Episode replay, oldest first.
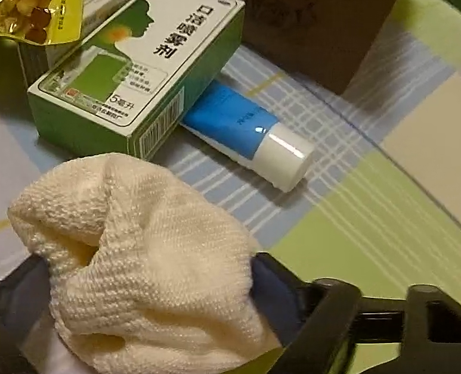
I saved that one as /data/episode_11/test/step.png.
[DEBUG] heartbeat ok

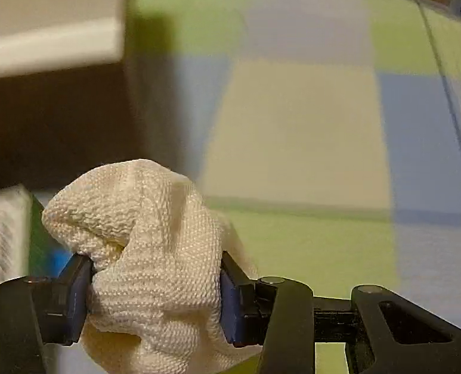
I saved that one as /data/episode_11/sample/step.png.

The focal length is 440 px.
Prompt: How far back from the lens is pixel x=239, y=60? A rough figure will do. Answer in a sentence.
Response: It's roughly 44 centimeters from the lens.

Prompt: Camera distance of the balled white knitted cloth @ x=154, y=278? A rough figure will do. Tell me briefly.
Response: Looks like 11 centimeters.

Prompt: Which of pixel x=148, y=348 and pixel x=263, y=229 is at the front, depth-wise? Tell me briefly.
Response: Should be pixel x=148, y=348.

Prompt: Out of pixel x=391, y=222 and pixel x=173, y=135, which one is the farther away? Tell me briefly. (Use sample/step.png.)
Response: Pixel x=173, y=135.

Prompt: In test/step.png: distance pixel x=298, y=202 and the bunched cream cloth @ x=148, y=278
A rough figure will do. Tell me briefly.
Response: Around 13 centimeters.

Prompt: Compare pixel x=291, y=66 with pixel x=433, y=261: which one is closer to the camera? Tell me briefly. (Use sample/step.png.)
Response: Pixel x=433, y=261, it seems.

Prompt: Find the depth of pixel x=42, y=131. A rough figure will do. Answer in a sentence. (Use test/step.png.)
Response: It's roughly 19 centimeters from the lens.

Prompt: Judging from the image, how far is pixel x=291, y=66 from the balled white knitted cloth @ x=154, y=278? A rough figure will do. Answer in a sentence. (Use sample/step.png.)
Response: I get 35 centimeters.

